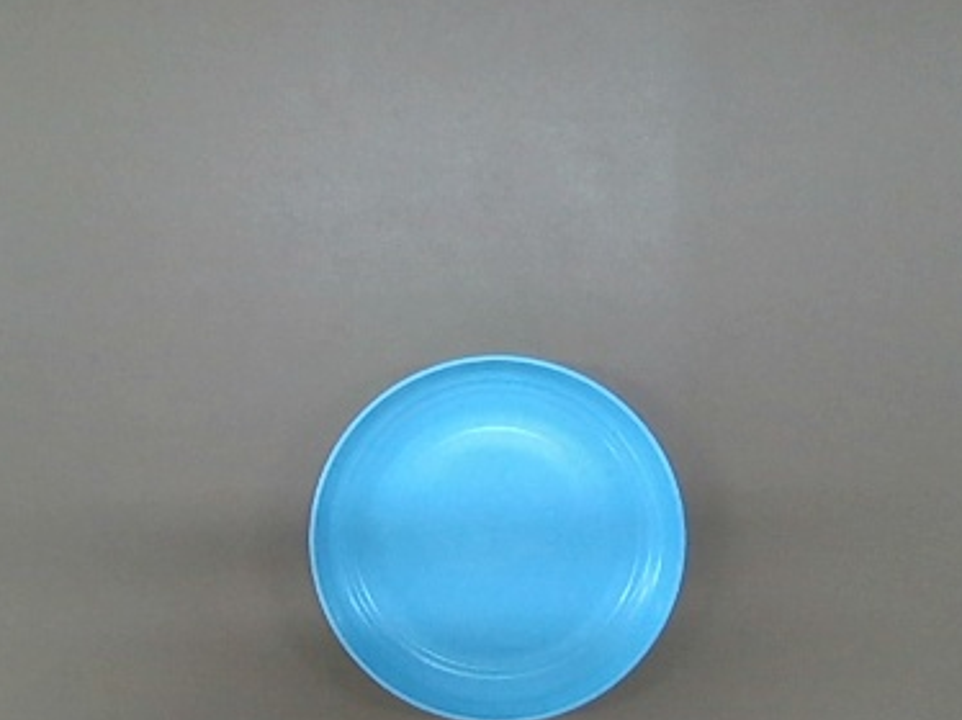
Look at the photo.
The span of the round mid-blue plate at (500, 515) from edge to edge is 0.194 m.
The estimated depth of the round mid-blue plate at (500, 515) from the camera is 0.539 m.
